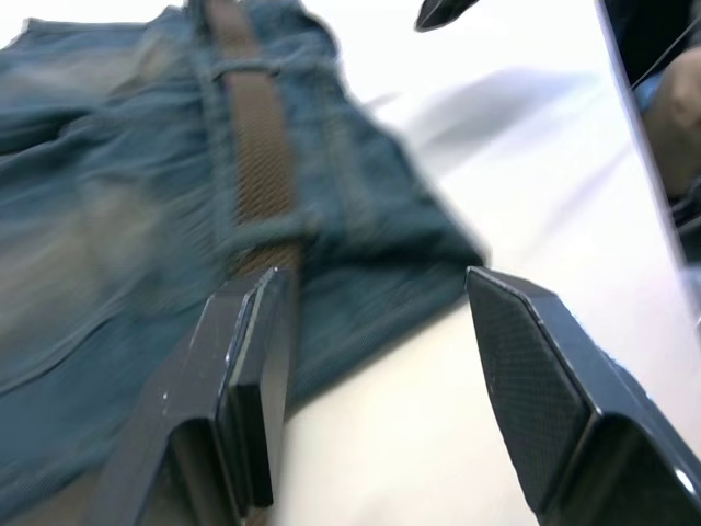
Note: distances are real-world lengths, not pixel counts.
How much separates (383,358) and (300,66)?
0.261m

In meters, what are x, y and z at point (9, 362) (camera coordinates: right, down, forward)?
(-0.150, 0.045, 0.184)

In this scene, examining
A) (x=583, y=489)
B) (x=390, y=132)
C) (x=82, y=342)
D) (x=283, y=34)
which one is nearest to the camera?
(x=583, y=489)

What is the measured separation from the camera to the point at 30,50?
0.407m

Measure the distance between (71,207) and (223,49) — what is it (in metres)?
0.207

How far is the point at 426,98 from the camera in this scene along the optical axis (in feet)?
1.066

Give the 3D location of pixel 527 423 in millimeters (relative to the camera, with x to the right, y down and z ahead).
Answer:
(29, 27, 70)

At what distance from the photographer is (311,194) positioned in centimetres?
23.2

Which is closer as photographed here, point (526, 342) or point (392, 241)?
point (526, 342)

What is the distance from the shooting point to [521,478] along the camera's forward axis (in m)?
0.073

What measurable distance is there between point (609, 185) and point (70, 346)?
11.71 inches

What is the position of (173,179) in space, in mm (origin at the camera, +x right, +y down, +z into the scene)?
(-108, -49, 259)

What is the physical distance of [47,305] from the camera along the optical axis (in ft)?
0.674

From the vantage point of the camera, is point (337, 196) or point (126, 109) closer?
point (337, 196)

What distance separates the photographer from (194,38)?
15.71 inches

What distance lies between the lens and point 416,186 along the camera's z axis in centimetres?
24.9

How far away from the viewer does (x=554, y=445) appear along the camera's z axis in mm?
62

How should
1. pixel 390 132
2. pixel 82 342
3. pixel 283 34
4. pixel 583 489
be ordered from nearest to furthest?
pixel 583 489 → pixel 82 342 → pixel 390 132 → pixel 283 34

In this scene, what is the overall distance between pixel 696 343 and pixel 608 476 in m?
0.170

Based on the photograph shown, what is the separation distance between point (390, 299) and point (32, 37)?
1.569 feet

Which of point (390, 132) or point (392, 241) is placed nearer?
point (392, 241)

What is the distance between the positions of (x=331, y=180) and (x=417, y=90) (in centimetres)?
14.0

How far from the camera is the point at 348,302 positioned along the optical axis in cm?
19.8
